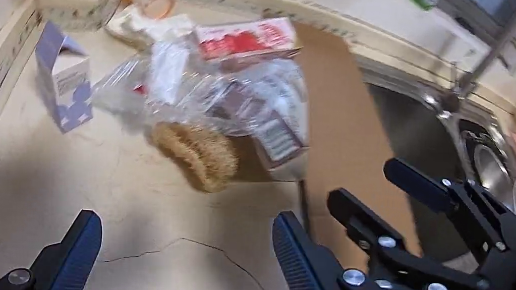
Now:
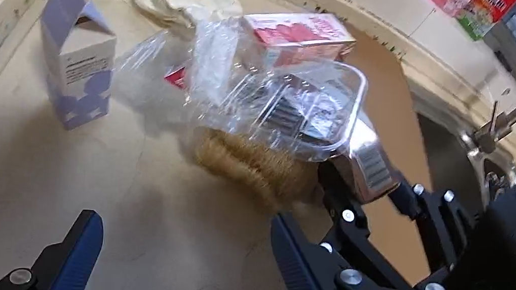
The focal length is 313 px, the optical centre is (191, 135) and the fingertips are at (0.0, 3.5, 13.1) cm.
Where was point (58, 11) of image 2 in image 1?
[47, 45]
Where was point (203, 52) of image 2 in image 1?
[158, 65]
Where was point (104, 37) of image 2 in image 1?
[81, 58]
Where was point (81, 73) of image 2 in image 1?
[68, 87]
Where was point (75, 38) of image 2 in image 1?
[61, 62]
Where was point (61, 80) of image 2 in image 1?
[54, 94]
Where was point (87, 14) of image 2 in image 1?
[67, 44]
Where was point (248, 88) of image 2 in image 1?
[201, 90]
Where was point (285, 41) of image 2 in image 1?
[229, 53]
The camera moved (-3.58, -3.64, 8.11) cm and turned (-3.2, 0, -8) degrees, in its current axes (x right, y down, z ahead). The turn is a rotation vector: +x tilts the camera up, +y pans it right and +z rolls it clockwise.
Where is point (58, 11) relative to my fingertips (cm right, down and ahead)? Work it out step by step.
Same point in image 1: (47, 45)
Lens distortion: too large to triangulate
Depth ~ 17.8 cm
Right of the camera ~ -8.6 cm
Down from the camera ~ -8.0 cm
Offset = (right, down, depth) - fingertips = (-8.6, -8.0, 17.8) - (0.0, 3.5, 13.1) = (-8.6, -11.5, 4.7) cm
Between the fingers? no
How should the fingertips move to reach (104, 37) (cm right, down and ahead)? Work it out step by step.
Same point in image 1: (81, 58)
Lens distortion: too large to triangulate
Depth ~ 19.4 cm
Right of the camera ~ -5.7 cm
Down from the camera ~ -6.5 cm
Offset = (right, down, depth) - fingertips = (-5.7, -6.5, 19.4) - (0.0, 3.5, 13.1) = (-5.7, -10.0, 6.3) cm
Between the fingers? no
